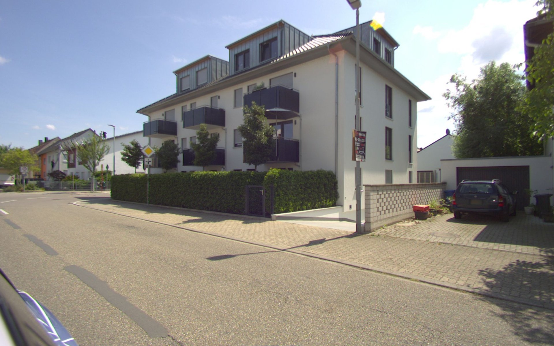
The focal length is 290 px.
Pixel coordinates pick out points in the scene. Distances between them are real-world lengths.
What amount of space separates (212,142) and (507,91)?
17534 millimetres

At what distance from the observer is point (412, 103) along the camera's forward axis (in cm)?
2310

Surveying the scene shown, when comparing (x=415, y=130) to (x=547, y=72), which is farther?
(x=415, y=130)

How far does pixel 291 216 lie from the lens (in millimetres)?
11383

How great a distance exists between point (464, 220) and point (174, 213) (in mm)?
11485

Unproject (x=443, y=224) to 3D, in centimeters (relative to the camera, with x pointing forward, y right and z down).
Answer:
(898, 532, 159)

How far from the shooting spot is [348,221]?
1263 cm

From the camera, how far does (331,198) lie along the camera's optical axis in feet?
46.1

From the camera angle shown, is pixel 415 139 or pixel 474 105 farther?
pixel 415 139

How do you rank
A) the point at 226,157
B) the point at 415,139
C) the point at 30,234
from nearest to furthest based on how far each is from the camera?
the point at 30,234
the point at 226,157
the point at 415,139

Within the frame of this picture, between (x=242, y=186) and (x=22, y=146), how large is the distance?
41.7 m

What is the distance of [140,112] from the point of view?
29.4 meters

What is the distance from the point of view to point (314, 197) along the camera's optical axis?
42.9ft

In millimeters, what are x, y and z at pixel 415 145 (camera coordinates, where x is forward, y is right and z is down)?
(23476, 11648, -2095)

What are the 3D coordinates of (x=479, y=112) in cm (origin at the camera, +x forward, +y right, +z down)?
(1773, 1272, -354)

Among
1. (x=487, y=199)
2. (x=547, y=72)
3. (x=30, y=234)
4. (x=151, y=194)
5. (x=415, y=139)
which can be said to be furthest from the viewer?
(x=415, y=139)

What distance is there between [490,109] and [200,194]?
17.8m

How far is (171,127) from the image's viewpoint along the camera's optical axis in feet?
82.4

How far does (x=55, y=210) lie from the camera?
14281mm

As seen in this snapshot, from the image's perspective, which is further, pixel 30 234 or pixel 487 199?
pixel 487 199

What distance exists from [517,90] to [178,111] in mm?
24183

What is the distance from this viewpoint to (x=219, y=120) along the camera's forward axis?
2077 centimetres

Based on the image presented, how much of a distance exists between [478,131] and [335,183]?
9987 mm
